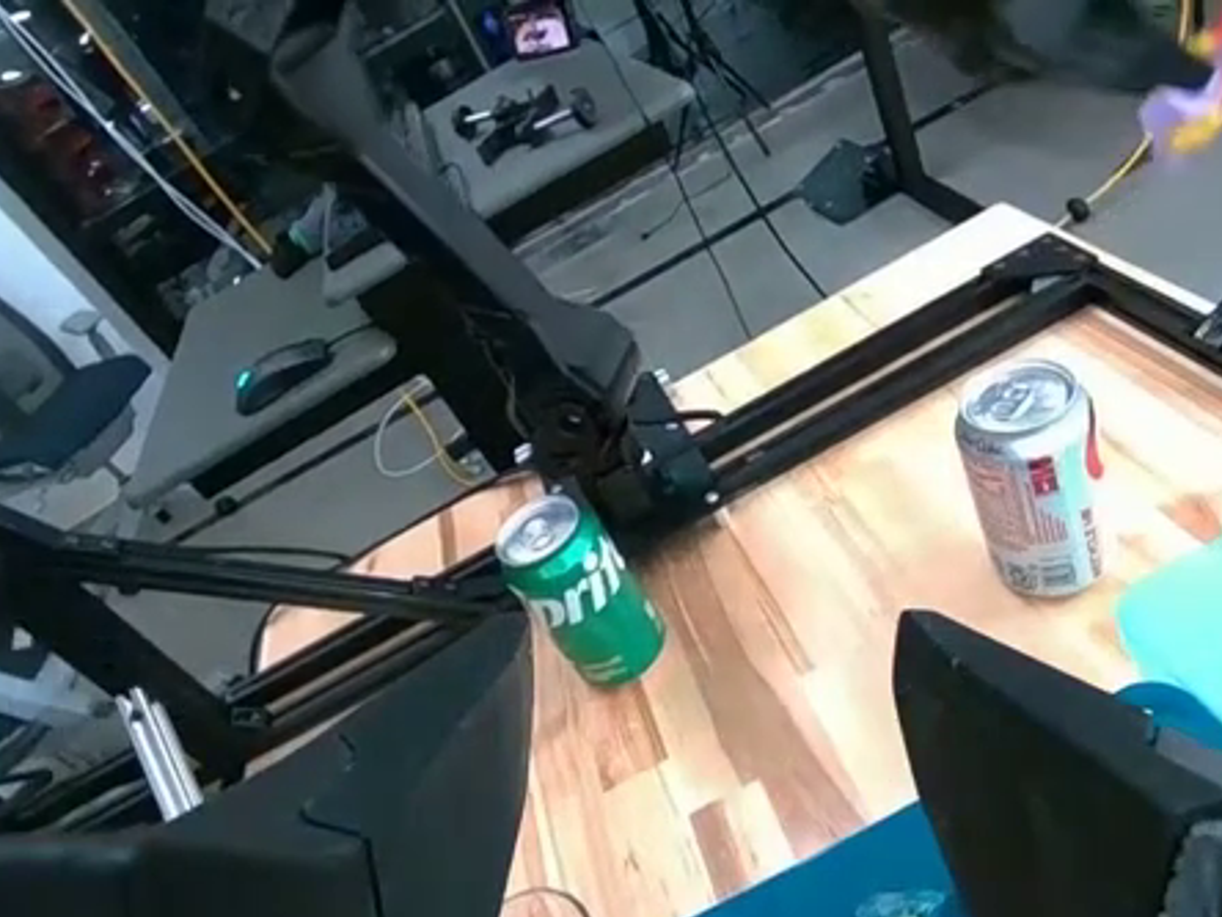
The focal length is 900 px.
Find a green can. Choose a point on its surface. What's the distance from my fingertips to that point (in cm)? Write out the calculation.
Where the fingertips would meet: pixel (728, 648), depth: about 10.9 cm
Green can: pixel (565, 574), depth: about 51.2 cm
Forward = object depth - fingertip depth = 51.2 - 10.9 = 40.3 cm
Right of the fingertips: about -5.4 cm
Down from the fingertips: about 2.6 cm
Distance = sqrt(forward^2 + right^2 + down^2) = sqrt(40.3^2 + (-5.4)^2 + 2.6^2) = 40.7 cm
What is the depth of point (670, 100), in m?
0.959
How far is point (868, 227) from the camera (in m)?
2.570
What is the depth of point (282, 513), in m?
2.898
